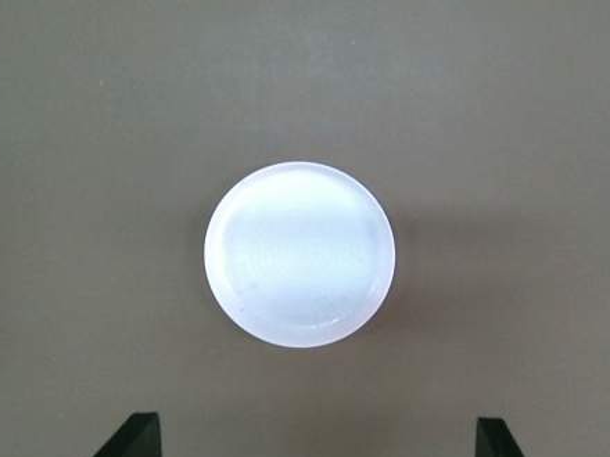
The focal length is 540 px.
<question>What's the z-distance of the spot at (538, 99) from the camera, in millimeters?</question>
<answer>502 mm</answer>
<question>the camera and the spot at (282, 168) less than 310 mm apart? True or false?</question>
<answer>false</answer>
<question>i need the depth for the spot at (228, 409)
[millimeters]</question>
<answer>580 mm</answer>
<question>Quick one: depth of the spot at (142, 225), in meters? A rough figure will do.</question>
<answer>0.55 m</answer>
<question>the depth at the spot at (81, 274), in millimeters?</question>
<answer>566 mm</answer>
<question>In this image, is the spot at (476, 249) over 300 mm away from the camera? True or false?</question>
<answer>true</answer>
